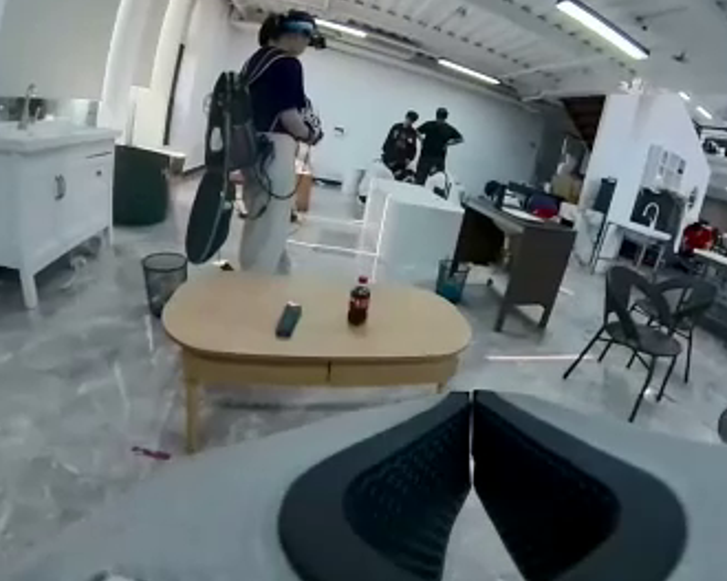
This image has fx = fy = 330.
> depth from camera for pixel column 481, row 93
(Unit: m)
4.65 meters
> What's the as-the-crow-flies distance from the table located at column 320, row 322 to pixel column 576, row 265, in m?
4.10 meters
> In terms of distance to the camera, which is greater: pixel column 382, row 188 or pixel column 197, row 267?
Pixel column 382, row 188
